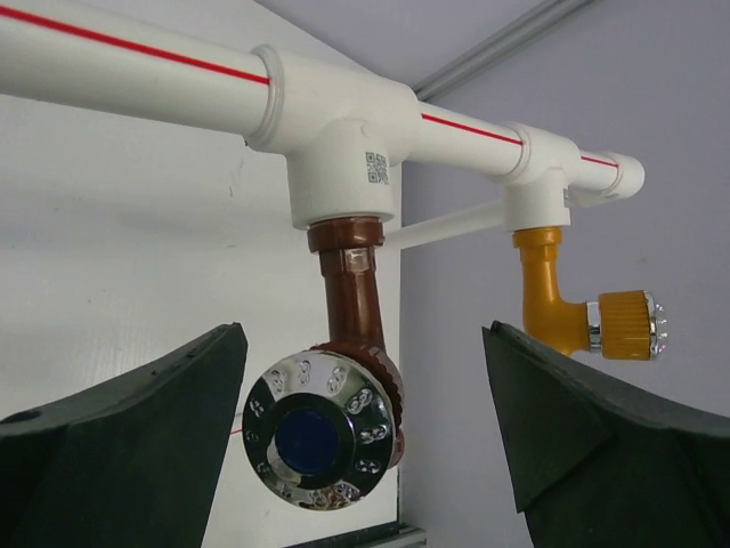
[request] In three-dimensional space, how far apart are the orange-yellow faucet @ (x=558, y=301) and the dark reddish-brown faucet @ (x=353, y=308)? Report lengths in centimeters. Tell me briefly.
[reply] The orange-yellow faucet @ (x=558, y=301) and the dark reddish-brown faucet @ (x=353, y=308) sit about 15.0 centimeters from each other.
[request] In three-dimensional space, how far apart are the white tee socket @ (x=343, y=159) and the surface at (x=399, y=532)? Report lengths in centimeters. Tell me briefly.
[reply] The white tee socket @ (x=343, y=159) and the surface at (x=399, y=532) sit about 65.1 centimeters from each other.
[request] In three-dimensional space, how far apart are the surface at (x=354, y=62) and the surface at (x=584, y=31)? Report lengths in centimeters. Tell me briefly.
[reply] The surface at (x=354, y=62) and the surface at (x=584, y=31) sit about 34.8 centimeters from each other.
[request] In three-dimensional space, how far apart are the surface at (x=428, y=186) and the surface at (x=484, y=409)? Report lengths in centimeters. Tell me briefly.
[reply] The surface at (x=428, y=186) and the surface at (x=484, y=409) sit about 37.5 centimeters from each other.
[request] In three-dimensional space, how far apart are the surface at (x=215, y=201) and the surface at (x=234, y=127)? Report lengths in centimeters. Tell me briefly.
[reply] The surface at (x=215, y=201) and the surface at (x=234, y=127) sit about 41.7 centimeters from each other.
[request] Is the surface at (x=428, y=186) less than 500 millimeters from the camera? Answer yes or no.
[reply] no
